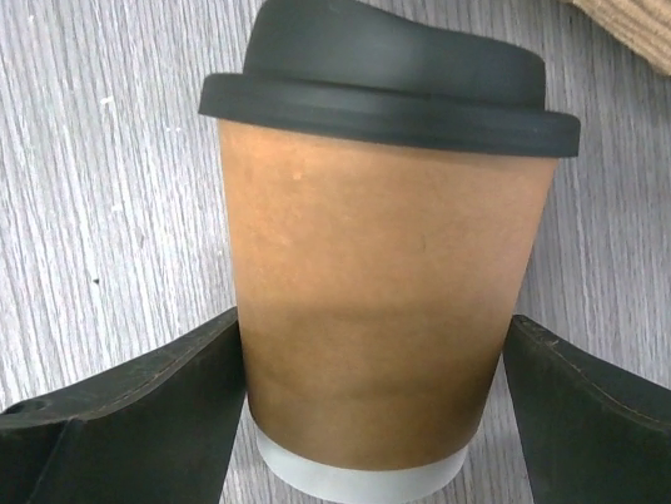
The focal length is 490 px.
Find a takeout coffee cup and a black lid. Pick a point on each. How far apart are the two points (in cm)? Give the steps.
Takeout coffee cup: pixel (392, 146), depth ≈ 8.1 cm
Black lid: pixel (337, 67), depth ≈ 8.6 cm
Offset across the image ≈ 1.8 cm
Depth offset = 8.6 - 8.1 = 0.5 cm
Total distance = √(offset across the image² + depth offset²) = √(1.8² + 0.5²) = 1.9 cm
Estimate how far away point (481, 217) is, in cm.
9.2
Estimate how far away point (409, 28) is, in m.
0.084
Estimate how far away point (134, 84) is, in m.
0.158
